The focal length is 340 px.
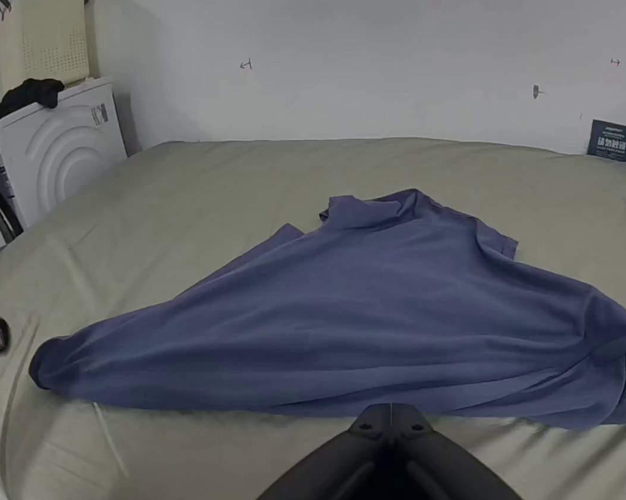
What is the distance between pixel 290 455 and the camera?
0.24m

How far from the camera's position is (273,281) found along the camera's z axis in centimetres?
41.9

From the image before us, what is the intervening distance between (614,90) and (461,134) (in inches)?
22.18

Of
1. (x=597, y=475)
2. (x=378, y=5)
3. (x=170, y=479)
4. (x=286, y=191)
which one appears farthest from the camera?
(x=378, y=5)

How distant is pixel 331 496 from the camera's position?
0.201 ft

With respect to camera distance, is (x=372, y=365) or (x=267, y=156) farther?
(x=267, y=156)

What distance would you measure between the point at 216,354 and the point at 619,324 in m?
0.37

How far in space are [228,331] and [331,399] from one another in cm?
14.1

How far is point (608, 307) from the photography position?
19.8 centimetres

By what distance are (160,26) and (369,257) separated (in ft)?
4.31

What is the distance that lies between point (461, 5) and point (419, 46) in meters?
0.19

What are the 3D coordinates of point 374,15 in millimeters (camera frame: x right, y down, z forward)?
(148, -724, 864)

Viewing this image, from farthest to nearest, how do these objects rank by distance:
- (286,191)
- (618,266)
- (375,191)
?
1. (286,191)
2. (375,191)
3. (618,266)

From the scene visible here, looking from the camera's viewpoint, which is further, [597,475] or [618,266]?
[618,266]

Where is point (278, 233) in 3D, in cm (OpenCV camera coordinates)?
(-5.1, -2.4, 50.5)

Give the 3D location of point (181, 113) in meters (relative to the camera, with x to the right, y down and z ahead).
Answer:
(-0.554, -0.545, 1.261)

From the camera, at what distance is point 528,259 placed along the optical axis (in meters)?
0.40

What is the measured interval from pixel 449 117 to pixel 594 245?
701 millimetres

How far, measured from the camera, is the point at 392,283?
37.7 cm

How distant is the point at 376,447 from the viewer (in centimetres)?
7.8

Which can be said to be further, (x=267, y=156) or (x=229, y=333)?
(x=267, y=156)

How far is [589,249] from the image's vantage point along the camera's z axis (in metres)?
0.39

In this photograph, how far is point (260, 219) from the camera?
1.928 ft
